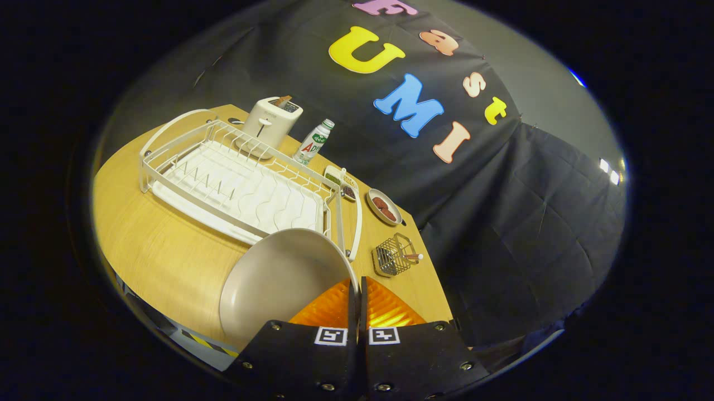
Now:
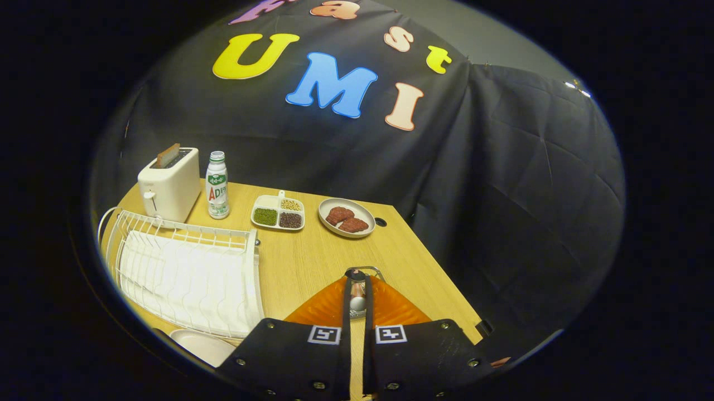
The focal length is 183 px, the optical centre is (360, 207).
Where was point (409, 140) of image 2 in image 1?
[443, 170]
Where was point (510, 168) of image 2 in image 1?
[510, 215]
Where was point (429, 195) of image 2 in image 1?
[439, 219]
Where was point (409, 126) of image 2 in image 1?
[448, 159]
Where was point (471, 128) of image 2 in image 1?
[493, 177]
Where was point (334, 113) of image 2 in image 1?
[400, 127]
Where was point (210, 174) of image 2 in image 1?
[317, 132]
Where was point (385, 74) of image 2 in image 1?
[450, 111]
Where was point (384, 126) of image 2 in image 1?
[430, 152]
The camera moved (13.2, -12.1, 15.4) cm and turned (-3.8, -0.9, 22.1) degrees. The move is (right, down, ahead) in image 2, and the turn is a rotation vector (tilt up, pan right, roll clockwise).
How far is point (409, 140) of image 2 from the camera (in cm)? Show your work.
Match in image 1: (443, 170)
Lens distortion: too large to triangulate
Estimated depth ≈ 84.6 cm
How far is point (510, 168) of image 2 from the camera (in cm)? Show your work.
Match in image 1: (510, 215)
Lens distortion: too large to triangulate
Estimated depth ≈ 62.9 cm
